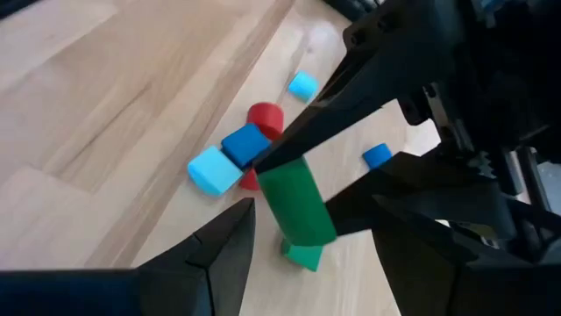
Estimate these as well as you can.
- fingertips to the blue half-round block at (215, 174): 13.7 cm.
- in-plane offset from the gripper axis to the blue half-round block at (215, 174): Left 6.4 cm / down 3.7 cm.
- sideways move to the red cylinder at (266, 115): Left 2.6 cm.
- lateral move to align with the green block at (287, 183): Left 0.8 cm.
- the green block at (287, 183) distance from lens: 10.8 cm.
